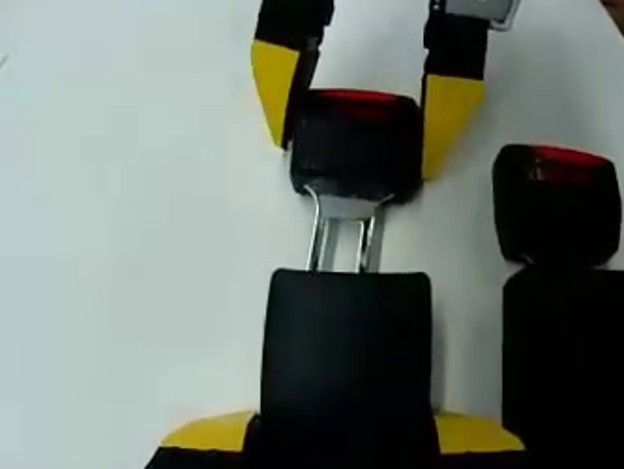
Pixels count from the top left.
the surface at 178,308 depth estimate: 16 centimeters
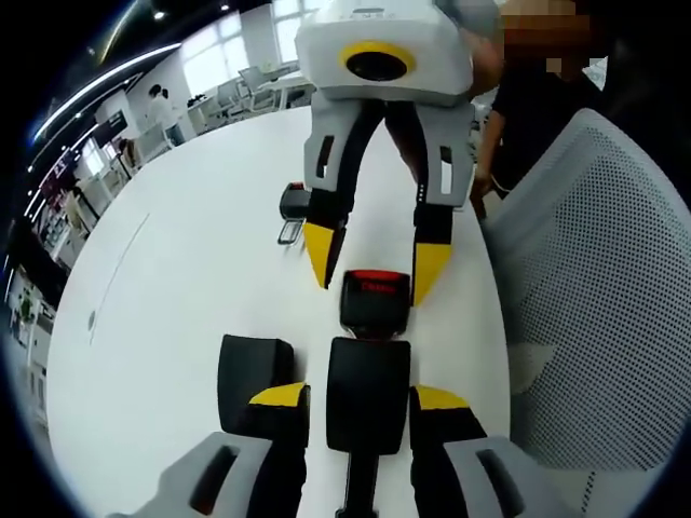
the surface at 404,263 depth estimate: 21 centimeters
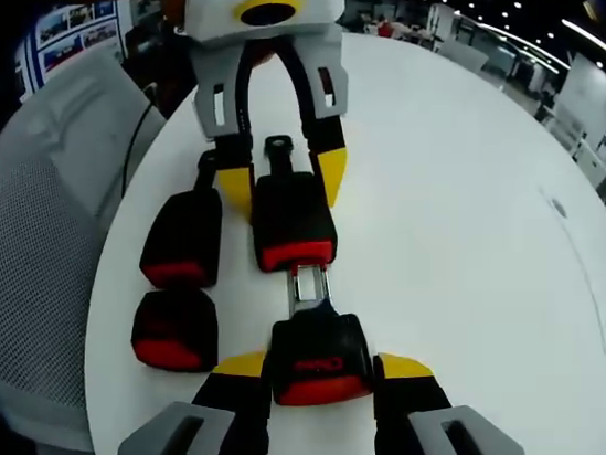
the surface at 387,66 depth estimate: 51 centimeters
